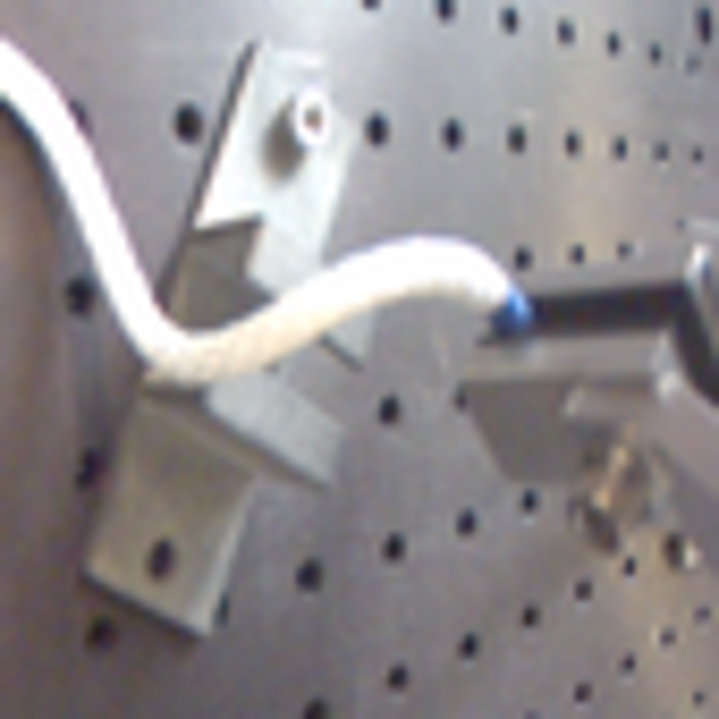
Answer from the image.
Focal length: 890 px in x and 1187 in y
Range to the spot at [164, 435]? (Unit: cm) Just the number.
17.0
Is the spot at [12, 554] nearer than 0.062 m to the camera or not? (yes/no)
No
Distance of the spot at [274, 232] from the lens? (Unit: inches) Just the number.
6.1
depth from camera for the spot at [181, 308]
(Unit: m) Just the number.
0.167
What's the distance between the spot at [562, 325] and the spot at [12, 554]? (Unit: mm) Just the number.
101
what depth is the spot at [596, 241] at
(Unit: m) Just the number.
0.262
